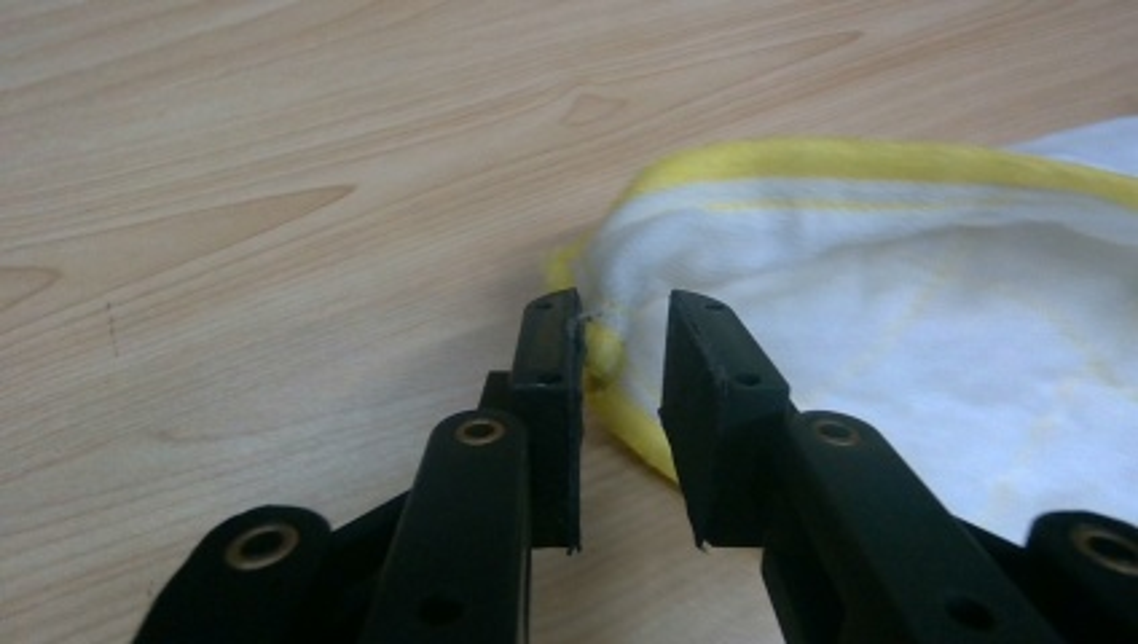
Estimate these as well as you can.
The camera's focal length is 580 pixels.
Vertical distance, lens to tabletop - 13 centimetres
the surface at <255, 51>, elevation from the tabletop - 0 centimetres
